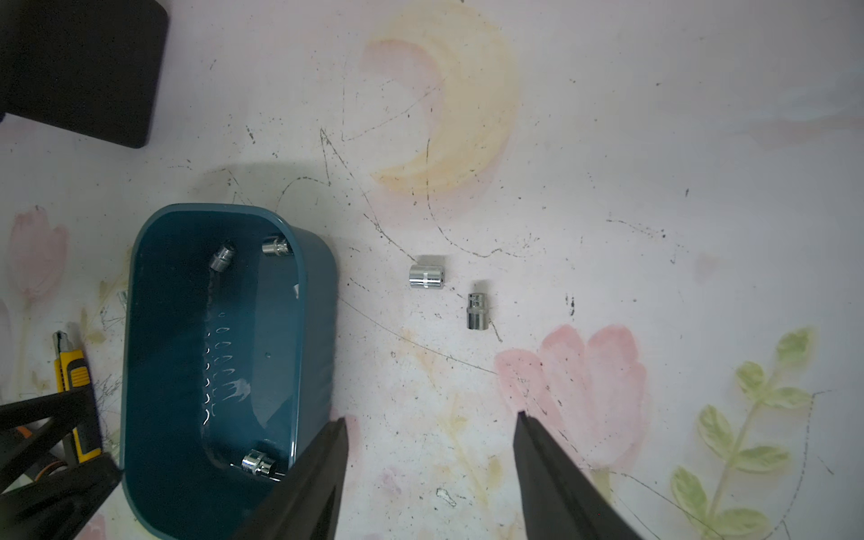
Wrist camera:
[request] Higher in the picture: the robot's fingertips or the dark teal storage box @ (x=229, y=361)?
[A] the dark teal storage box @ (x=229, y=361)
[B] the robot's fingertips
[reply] A
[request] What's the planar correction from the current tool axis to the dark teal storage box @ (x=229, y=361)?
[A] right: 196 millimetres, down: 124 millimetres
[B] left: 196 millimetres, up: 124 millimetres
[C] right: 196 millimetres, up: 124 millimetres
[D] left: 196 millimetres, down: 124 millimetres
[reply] D
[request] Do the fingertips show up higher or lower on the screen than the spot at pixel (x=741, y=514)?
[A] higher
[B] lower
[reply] A
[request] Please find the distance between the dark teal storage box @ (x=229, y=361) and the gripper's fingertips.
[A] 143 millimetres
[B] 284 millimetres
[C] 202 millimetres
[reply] B
